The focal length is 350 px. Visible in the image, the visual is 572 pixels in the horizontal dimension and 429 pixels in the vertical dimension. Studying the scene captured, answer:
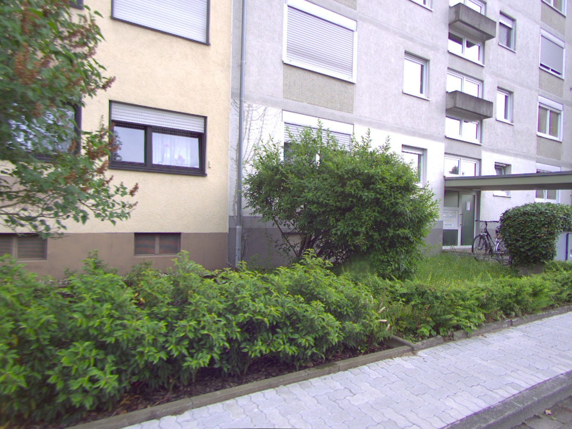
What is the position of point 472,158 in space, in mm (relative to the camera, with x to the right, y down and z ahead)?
(6885, -1988, 13453)

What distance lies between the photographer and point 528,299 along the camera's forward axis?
5.26 m

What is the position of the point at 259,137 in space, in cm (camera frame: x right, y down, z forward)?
(-65, -175, 826)

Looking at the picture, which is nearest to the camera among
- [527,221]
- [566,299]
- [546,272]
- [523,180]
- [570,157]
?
[546,272]

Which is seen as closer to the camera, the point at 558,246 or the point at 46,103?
the point at 46,103

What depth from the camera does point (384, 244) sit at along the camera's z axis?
5.58 m

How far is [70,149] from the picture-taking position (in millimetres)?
3330

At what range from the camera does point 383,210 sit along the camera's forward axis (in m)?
5.23

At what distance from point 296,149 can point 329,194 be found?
0.89 metres

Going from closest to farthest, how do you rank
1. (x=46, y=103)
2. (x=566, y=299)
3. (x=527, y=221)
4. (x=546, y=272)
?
1. (x=46, y=103)
2. (x=546, y=272)
3. (x=566, y=299)
4. (x=527, y=221)

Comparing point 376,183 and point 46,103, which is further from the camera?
point 376,183

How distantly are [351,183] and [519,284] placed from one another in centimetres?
260

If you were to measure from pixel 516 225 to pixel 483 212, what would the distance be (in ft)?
22.0

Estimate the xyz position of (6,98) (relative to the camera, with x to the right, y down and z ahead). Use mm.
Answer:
(-1619, -644, 1950)

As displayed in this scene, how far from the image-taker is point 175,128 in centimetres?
755

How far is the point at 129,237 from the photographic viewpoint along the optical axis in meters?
6.76

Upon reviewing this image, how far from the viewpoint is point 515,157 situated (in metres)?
15.0

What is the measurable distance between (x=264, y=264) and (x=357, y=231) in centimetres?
319

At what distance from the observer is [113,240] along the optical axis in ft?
21.4

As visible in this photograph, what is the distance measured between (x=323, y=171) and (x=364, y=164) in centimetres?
81

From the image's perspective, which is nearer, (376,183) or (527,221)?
(376,183)

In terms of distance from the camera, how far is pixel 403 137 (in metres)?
11.1

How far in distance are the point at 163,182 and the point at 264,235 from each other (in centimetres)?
264
